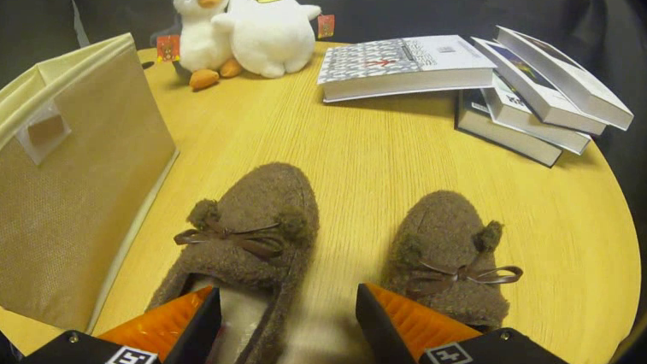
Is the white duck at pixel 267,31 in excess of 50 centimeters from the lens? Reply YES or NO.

NO.

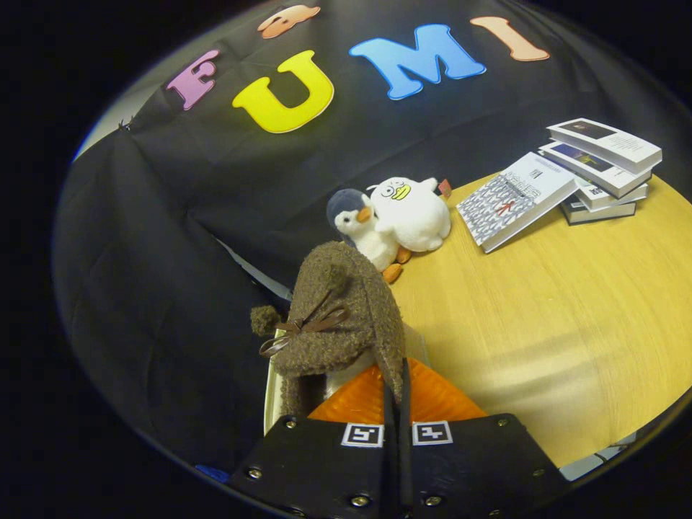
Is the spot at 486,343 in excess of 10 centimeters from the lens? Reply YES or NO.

YES.

